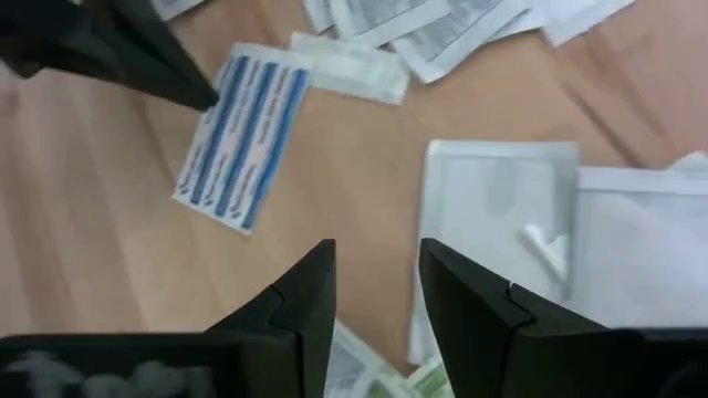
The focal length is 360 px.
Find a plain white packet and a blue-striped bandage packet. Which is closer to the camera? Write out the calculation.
Plain white packet: pixel (498, 184), depth ~ 13.7 cm
Blue-striped bandage packet: pixel (241, 136), depth ~ 17.8 cm
Comparison: 13.7 < 17.8
Answer: plain white packet
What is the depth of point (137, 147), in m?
0.200
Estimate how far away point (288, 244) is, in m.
0.162
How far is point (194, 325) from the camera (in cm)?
17.3
